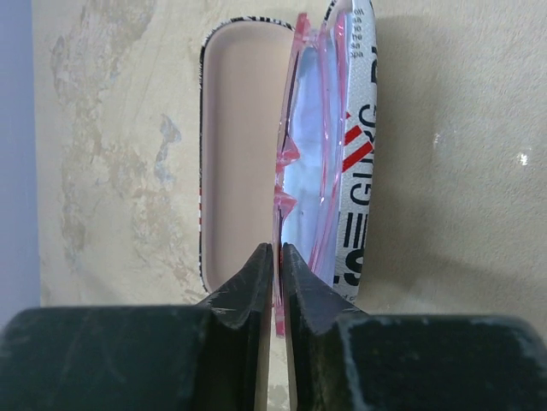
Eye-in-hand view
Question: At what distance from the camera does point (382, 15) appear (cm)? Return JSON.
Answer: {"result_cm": 16.3}

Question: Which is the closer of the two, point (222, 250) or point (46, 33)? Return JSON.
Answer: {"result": "point (222, 250)"}

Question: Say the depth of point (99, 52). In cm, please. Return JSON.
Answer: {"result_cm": 34.8}

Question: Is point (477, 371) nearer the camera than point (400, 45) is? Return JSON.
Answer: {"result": true}

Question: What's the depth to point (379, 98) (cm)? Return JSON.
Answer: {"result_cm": 16.9}

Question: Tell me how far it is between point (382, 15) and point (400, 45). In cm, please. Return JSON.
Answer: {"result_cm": 1.9}

